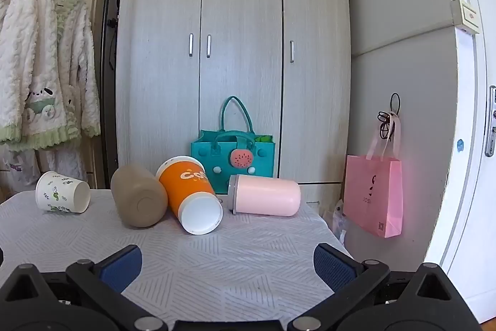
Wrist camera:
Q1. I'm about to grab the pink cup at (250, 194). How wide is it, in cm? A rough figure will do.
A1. Looks like 6 centimetres.

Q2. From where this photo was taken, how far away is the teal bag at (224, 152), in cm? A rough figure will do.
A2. Looks like 91 centimetres.

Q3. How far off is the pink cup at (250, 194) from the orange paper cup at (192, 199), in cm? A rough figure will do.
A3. approx 11 centimetres

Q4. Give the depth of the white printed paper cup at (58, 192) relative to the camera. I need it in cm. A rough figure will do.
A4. Estimated at 36 centimetres.

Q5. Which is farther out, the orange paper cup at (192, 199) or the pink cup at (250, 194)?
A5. My answer is the pink cup.

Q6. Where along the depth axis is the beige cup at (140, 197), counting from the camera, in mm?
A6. That's 347 millimetres.

